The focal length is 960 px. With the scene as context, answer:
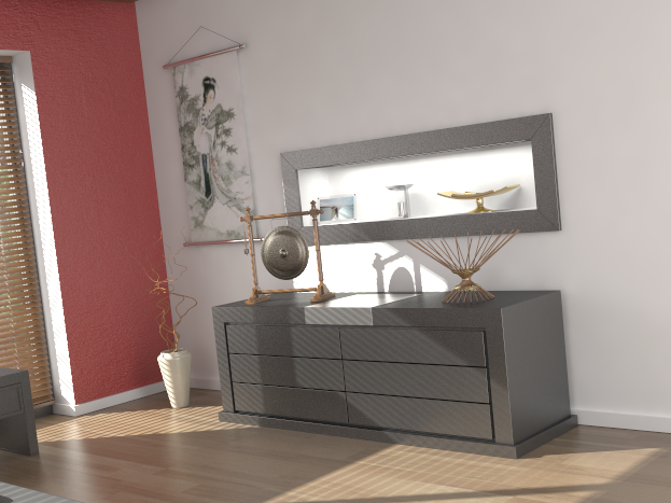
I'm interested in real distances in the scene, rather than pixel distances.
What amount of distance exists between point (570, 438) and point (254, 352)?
157 cm

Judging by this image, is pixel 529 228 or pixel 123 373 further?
pixel 123 373

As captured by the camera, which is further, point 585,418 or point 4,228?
point 4,228

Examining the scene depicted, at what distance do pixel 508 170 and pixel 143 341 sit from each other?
2.51m

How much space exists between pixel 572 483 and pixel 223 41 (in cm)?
318

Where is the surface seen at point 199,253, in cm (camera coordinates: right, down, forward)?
(-83, 1, 578)

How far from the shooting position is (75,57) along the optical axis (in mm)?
5535

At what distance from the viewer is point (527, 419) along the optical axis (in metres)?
3.97

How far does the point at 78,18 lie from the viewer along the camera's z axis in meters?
5.56

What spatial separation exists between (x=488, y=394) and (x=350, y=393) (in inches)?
28.6

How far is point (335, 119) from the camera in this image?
4.98m

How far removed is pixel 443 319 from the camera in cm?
402

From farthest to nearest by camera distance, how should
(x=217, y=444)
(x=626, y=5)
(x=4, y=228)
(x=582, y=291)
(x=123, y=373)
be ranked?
(x=123, y=373), (x=4, y=228), (x=217, y=444), (x=582, y=291), (x=626, y=5)

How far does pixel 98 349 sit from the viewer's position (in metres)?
5.57

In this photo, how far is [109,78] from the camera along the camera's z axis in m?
5.72

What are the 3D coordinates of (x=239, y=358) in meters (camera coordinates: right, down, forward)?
(-0.49, 0.54, 4.84)

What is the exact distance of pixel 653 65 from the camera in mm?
3926

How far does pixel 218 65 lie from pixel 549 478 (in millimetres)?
3054

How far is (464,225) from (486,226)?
11 centimetres

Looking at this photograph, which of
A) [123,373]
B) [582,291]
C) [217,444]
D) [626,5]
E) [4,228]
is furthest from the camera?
[123,373]

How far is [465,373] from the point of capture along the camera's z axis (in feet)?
13.1

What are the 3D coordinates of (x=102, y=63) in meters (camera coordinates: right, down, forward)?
(-1.40, -1.13, 5.68)

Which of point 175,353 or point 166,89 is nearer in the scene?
point 175,353
